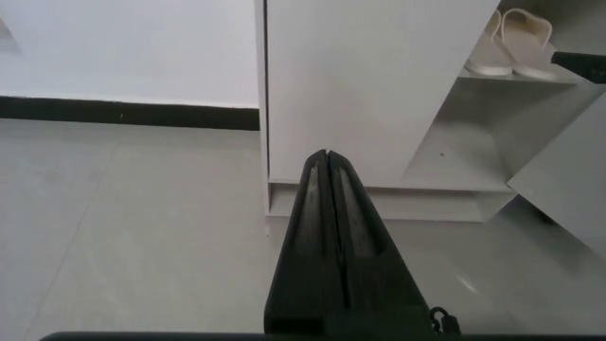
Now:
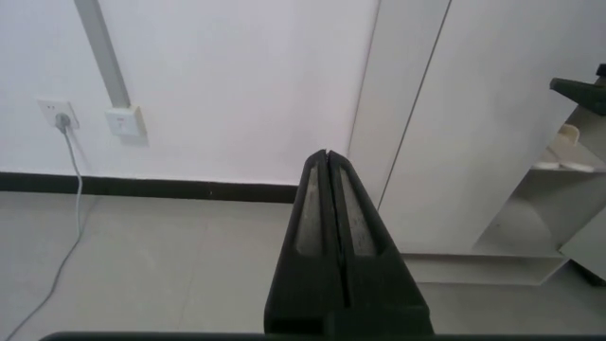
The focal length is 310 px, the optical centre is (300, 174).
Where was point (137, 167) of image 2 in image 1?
[19, 81]
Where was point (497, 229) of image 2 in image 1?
[439, 158]
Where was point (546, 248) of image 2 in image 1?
[494, 181]
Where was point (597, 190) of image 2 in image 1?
[557, 105]
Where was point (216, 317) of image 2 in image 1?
[101, 250]
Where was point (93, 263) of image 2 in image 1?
out of view
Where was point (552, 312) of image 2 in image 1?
[496, 253]
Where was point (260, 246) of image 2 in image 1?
[167, 175]
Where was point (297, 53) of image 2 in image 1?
out of view
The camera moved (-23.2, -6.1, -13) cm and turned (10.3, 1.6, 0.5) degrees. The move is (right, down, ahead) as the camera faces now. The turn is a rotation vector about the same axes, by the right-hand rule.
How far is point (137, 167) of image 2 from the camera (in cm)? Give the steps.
Match in image 1: (19, 81)
Lens distortion: small
With the camera's turn undone = (19, 81) rotated by (-10.3, -1.6, -0.5) degrees = (13, 140)
Shift in x = 13 - 137 = -124 px
Pixels from centre = 13 - 300 = -287 px
Depth = (focal length × move right - pixels from centre × move ahead) / shift = (310 × (-23.2) - (-287) × (-13)) / (-124) = (-7192 - 3731) / (-124) = -10923 / (-124) = 88.1 cm
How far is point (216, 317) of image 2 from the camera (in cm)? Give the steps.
Match in image 1: (101, 250)
Lens distortion: small
With the camera's turn undone = (101, 250) rotated by (-10.3, -1.6, -0.5) degrees = (76, 317)
Shift in x = 76 - 216 = -140 px
Pixels from centre = 76 - 300 = -224 px
Depth = (focal length × move right - pixels from centre × move ahead) / shift = (310 × (-23.2) - (-224) × (-13)) / (-140) = (-7192 - 2912) / (-140) = -10104 / (-140) = 72.2 cm
